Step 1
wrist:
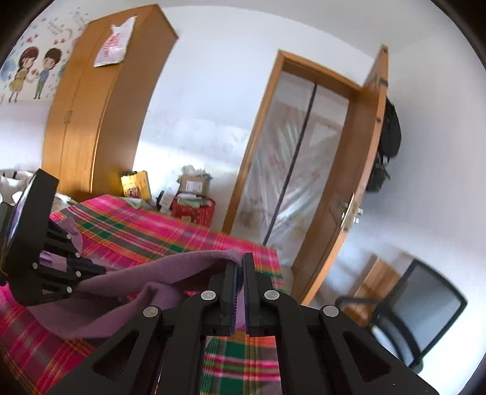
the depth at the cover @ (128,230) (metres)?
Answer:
0.495
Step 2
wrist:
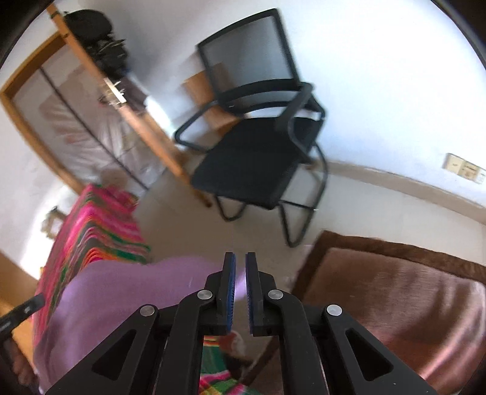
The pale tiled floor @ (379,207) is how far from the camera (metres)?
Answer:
0.711
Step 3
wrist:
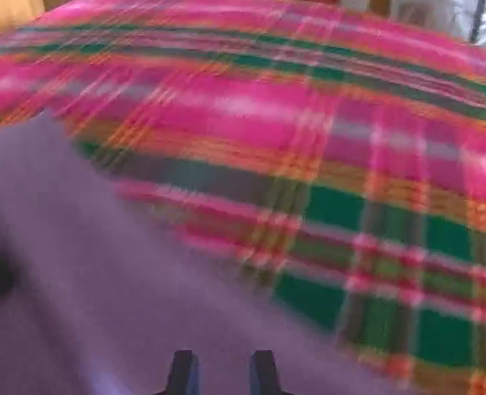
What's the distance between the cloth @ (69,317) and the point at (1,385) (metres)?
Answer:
0.050
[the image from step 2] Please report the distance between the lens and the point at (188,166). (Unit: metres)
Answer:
1.670
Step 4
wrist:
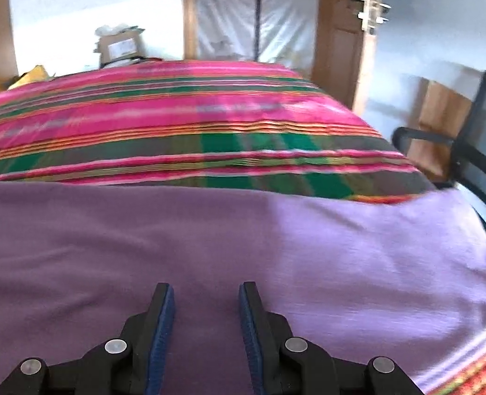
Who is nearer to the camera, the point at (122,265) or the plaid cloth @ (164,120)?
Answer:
point at (122,265)
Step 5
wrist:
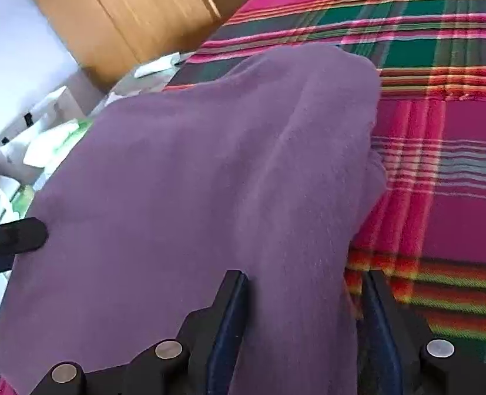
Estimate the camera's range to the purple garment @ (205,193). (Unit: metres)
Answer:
0.153
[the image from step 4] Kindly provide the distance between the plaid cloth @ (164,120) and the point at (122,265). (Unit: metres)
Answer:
0.218
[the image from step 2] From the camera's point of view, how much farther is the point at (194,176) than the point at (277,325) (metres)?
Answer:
0.703
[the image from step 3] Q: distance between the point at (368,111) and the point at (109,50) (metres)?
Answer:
0.312
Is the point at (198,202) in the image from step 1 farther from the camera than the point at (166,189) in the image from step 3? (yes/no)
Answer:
yes
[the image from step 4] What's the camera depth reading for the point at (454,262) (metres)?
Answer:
0.149
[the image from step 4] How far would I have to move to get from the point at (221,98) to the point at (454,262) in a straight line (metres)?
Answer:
0.333
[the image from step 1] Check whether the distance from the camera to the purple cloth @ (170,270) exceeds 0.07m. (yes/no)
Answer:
yes
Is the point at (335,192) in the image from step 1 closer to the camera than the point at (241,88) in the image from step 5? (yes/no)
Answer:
no
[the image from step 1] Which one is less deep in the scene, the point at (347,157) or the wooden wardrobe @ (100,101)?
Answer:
wooden wardrobe @ (100,101)
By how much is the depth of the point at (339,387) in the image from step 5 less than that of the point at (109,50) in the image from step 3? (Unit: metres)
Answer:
0.357
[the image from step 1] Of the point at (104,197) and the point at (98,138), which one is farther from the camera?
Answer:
point at (98,138)
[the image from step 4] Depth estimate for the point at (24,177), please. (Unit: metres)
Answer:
0.208
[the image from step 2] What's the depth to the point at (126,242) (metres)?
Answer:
0.317
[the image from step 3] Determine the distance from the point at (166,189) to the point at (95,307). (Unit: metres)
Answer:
0.105
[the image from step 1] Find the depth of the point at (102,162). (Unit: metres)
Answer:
1.015
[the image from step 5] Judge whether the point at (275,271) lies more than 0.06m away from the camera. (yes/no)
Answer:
yes
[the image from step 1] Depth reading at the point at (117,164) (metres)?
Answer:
1.205
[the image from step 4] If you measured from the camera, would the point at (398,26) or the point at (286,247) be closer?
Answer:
point at (286,247)
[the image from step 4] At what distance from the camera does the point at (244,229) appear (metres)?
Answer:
0.159
